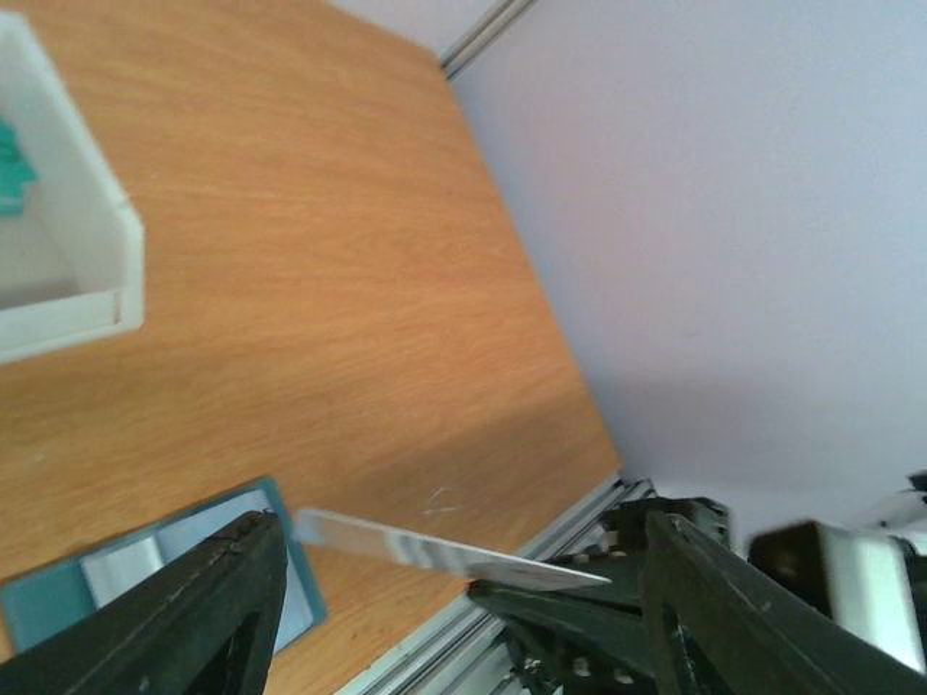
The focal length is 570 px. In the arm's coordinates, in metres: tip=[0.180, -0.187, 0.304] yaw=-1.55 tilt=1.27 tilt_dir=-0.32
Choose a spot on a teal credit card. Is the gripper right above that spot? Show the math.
Teal credit card: pixel (44, 601)
Spot straight below the gripper: below the image
Gap right in the image ≈ 0.001 m
Gap up in the image ≈ 0.038 m
Image right, in the arm's axes = (cos(yaw), sin(yaw)) = (cos(-1.55), sin(-1.55)) = (0.021, -1.000)
Image up, in the arm's axes = (-sin(yaw), cos(yaw)) = (1.000, 0.021)
Move = gap right × image right + gap up × image up = 0.001 × (0.021, -1.000) + 0.038 × (1.000, 0.021) = (0.038, 0.000) m
Target = tip + move = (0.180, -0.187) + (0.038, 0.000) = (0.218, -0.187) m
Distance to move = √(0.038² + 0.000²) = 0.038 m
Lined up (within 0.02 m)? 0.038 ≥ 0.02, so no
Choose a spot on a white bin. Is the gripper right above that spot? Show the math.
White bin: pixel (73, 257)
Spot straight below the gripper: below the image
Gap right in the image ≈ -0.065 m
Gap up in the image ≈ 0.221 m
Image right, in the arm's axes = (cos(yaw), sin(yaw)) = (cos(-1.55), sin(-1.55)) = (0.021, -1.000)
Image up, in the arm's axes = (-sin(yaw), cos(yaw)) = (1.000, 0.021)
Move = gap right × image right + gap up × image up = -0.065 × (0.021, -1.000) + 0.221 × (1.000, 0.021) = (0.220, 0.070) m
Target = tip + move = (0.180, -0.187) + (0.220, 0.070) = (0.400, -0.117) m
Distance to move = √(0.220² + 0.070²) = 0.231 m
Lined up (within 0.02 m)? 0.231 ≥ 0.02, so no
